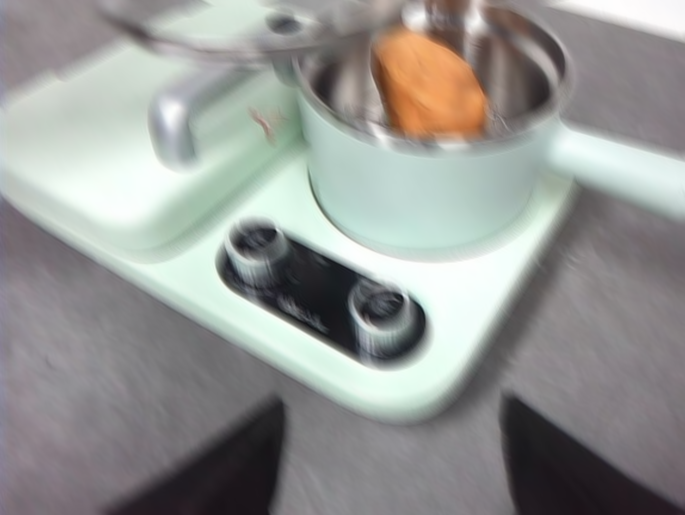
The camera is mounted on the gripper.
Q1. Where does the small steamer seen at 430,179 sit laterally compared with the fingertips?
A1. right: 0.020m

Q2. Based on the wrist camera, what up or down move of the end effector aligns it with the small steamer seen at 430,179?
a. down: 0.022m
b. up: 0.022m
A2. b

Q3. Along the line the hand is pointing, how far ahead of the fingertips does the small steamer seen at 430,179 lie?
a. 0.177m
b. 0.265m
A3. a

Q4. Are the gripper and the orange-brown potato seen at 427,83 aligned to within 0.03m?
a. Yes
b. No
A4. b

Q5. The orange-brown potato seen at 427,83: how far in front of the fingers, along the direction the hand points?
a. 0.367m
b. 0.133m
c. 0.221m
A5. c

